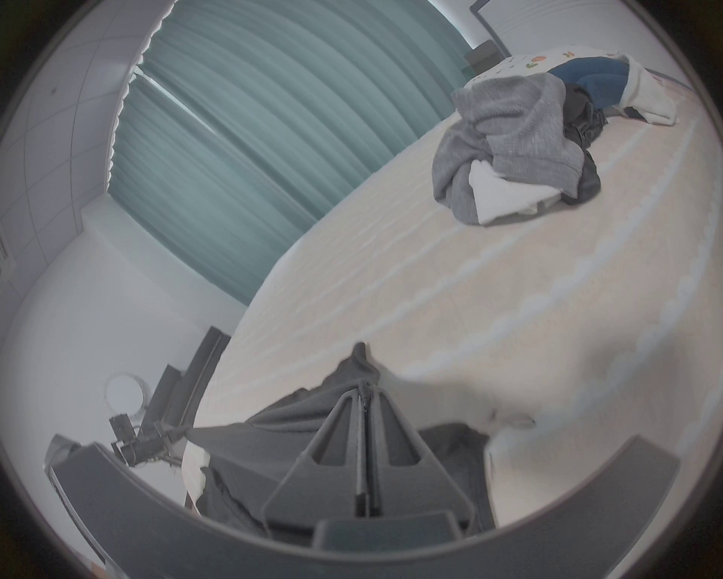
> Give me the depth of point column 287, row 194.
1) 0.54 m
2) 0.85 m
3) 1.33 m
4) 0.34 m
3
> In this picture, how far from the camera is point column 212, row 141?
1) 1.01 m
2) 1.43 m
1
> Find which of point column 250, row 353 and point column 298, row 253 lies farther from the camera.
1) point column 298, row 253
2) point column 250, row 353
1
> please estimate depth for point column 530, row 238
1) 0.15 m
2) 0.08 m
1
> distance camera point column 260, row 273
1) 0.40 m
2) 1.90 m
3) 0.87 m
2
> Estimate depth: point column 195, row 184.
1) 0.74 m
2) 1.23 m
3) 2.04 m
2
